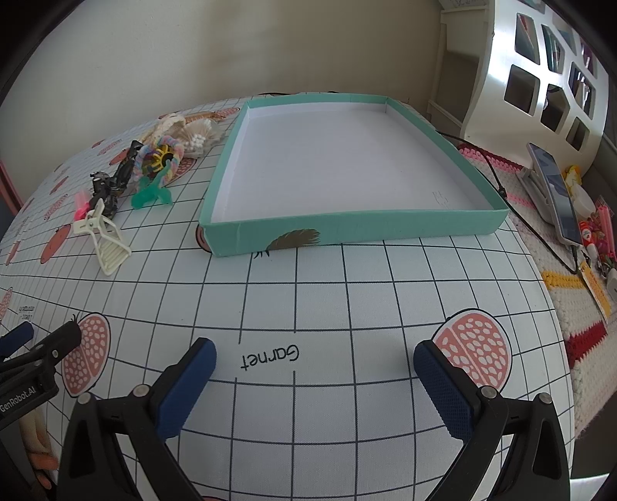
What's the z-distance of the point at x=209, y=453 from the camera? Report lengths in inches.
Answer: Close to 3.2 inches.
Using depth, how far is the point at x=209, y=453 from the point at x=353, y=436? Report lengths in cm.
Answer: The distance is about 7.0 centimeters.
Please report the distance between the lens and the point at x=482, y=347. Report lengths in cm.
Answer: 10.9 centimeters.
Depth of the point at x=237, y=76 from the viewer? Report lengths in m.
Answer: Estimated at 0.412 meters.
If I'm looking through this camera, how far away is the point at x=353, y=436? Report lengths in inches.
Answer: About 3.5 inches.
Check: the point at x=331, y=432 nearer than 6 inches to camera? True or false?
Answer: True
